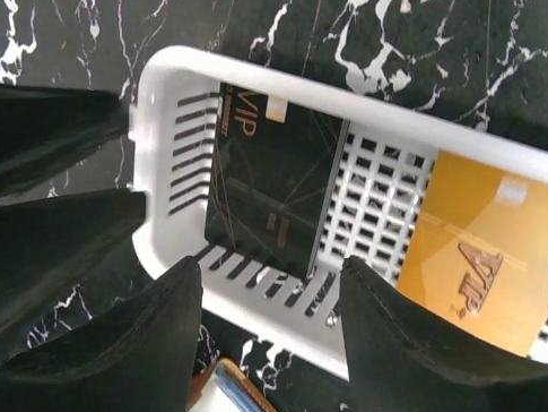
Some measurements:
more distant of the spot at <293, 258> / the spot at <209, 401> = spot at <209, 401>
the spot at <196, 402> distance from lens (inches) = 11.4
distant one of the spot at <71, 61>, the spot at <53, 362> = spot at <71, 61>
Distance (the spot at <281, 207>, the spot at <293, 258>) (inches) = 1.0
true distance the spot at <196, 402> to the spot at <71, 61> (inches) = 8.0
